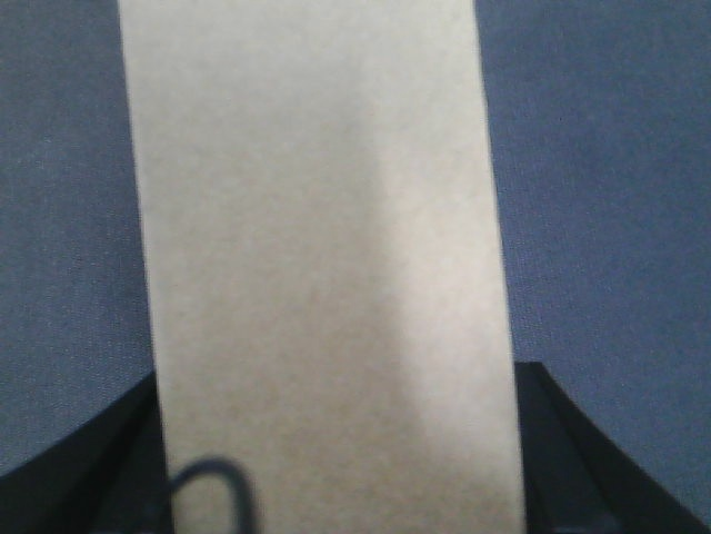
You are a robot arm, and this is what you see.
Q1. distance camera the package at <321, 223>
Answer in m. Roughly is fine.
A1. About 0.08 m

Q2. Depth to point <136, 35>, please. Answer in m. Roughly is fine.
A2. About 0.08 m

Q3. Determine whether point <34, 347> is positioned farther from the camera than point <270, 339>. Write 1 for yes and 0 for no.
A3. 1

